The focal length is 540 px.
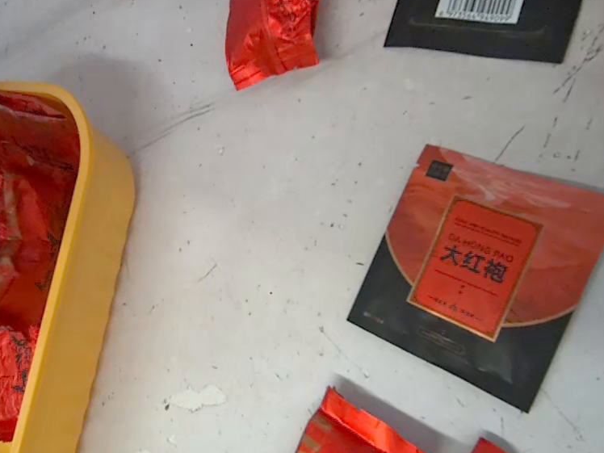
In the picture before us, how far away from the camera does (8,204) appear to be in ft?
0.95

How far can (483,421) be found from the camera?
0.25m

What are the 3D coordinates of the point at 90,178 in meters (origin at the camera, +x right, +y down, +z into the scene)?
(-0.111, -0.024, 0.266)

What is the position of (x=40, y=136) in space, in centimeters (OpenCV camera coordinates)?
(-15.0, -4.9, 28.8)

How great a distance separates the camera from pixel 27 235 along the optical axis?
0.30 m

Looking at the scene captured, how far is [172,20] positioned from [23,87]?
0.355 ft

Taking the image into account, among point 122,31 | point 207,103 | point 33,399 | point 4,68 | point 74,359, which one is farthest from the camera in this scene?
point 4,68

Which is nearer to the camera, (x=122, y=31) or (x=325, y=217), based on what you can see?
(x=325, y=217)

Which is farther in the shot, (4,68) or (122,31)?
(4,68)

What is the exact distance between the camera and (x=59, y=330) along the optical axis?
0.26 m

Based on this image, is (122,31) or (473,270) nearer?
(473,270)

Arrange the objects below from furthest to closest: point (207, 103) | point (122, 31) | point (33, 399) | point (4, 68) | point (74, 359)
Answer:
point (4, 68)
point (122, 31)
point (207, 103)
point (74, 359)
point (33, 399)

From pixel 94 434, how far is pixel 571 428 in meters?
0.23

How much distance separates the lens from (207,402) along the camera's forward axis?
28.4cm

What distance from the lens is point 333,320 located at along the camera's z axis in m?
0.28

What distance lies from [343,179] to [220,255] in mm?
76

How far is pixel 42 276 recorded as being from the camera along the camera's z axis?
0.31m

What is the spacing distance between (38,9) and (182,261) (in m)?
0.24

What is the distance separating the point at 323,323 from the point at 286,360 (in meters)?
0.03

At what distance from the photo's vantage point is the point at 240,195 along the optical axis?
1.000 ft

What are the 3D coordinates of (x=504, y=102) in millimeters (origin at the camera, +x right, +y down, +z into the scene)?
(88, -53, 277)

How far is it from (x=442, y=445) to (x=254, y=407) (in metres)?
0.09

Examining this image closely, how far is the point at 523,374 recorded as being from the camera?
0.809 ft
